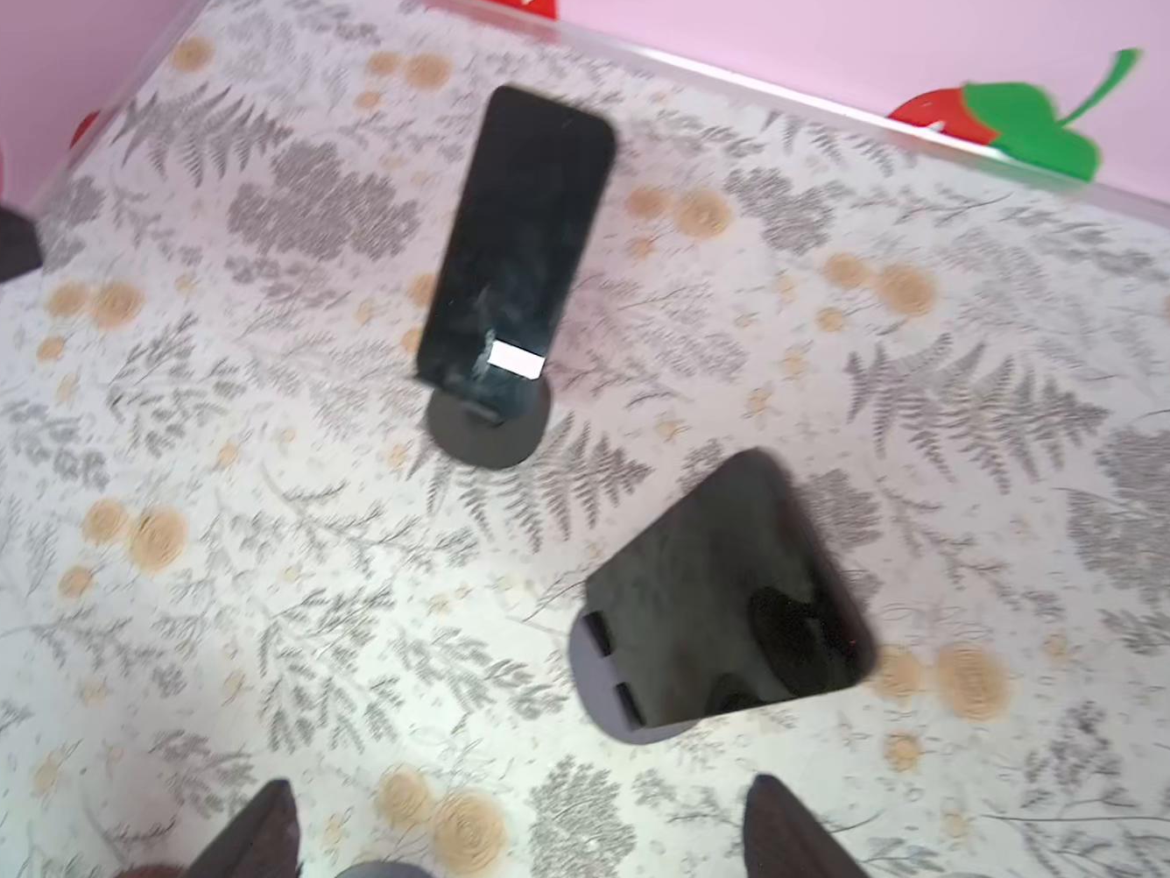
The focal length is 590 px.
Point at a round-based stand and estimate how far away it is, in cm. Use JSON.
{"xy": [483, 442], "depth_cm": 39.2}
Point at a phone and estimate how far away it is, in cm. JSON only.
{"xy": [542, 161], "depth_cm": 29.5}
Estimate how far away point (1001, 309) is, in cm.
39.8
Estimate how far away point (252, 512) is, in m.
0.39
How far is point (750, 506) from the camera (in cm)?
18.5
